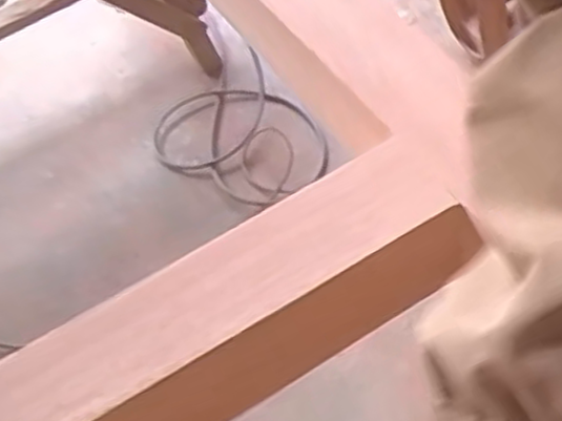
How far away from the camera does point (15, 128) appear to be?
1.476 metres

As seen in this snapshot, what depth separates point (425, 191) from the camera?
0.497 m

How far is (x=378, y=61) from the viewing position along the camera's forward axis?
0.580 m

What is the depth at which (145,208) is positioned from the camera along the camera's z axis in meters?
1.346

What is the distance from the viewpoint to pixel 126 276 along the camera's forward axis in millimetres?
1283

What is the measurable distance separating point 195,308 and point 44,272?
0.860m

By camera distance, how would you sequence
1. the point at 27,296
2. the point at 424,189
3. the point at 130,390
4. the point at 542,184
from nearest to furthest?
the point at 542,184, the point at 130,390, the point at 424,189, the point at 27,296

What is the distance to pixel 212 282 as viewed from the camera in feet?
1.598

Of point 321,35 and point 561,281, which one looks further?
point 321,35

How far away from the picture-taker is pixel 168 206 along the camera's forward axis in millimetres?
1342

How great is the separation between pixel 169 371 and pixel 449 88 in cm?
26.9

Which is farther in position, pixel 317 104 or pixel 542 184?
pixel 317 104

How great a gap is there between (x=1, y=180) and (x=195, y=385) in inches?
41.65

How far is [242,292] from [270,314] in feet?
0.080

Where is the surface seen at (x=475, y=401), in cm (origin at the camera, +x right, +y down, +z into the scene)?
(5.8, 5.7, 23.0)

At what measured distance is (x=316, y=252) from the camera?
485mm

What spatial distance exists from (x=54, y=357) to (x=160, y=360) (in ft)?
0.222

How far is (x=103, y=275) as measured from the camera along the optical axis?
1280mm

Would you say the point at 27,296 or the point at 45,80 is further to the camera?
the point at 45,80

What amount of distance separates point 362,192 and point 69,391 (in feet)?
0.707

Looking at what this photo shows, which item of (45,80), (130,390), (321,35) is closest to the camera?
(130,390)

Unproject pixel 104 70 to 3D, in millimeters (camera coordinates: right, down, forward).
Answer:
(-370, -293, 1681)

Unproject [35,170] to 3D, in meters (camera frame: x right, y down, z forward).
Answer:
(-0.438, -0.071, 1.427)
